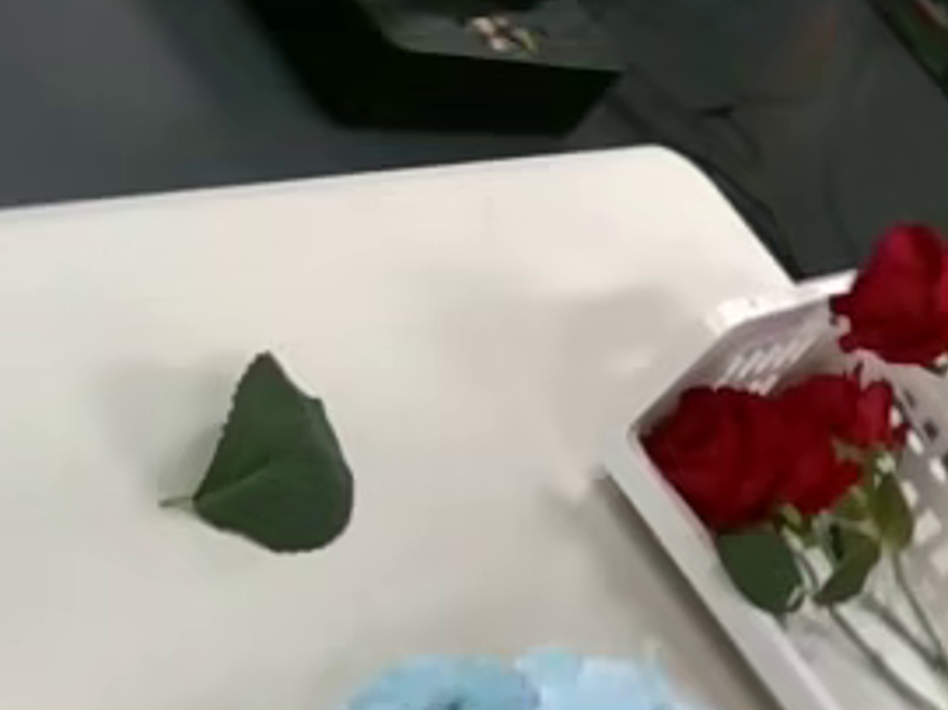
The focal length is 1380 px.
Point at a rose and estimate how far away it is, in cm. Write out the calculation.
Location: (729, 459)
Edges: (679, 402), (778, 501)
Apparent span = sqrt((778 - 679)**2 + (501 - 402)**2) = 140 px
Actual span ~ 7.7 cm
Depth = focal length * actual span / apparent span = 1380 * 7.7 / 140 = 75.9 cm
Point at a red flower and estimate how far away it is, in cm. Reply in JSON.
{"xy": [914, 295], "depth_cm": 79.1}
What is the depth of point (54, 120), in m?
1.809
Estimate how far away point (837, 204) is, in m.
3.514
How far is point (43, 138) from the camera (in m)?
1.776
